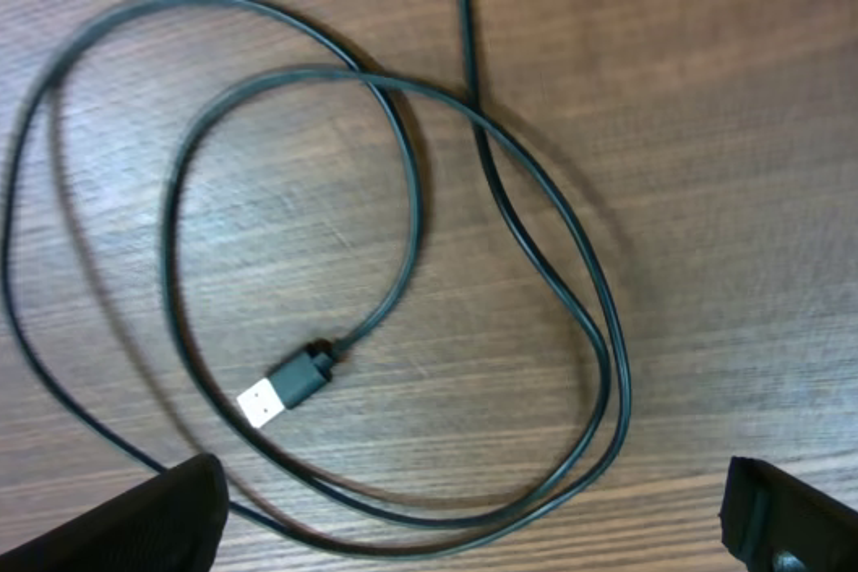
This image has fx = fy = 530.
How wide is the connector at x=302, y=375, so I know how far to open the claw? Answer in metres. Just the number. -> 0.013
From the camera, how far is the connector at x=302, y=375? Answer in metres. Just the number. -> 0.166
